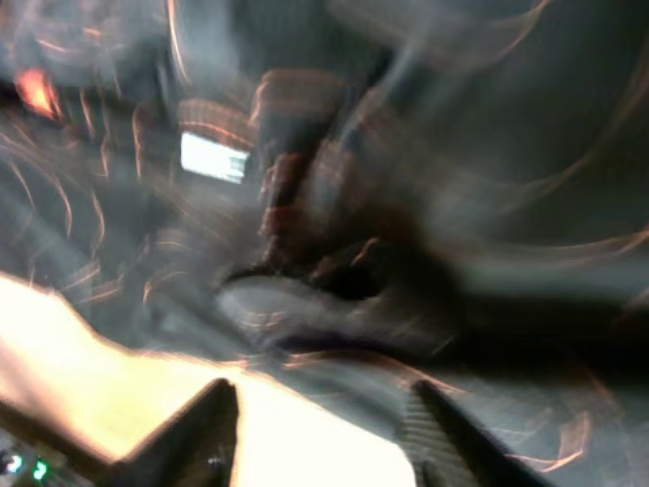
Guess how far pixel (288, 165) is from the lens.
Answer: Its depth is about 11.6 centimeters.
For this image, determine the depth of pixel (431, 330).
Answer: 12.7 centimeters.
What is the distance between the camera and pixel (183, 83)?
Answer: Somewhere near 11.4 centimeters.
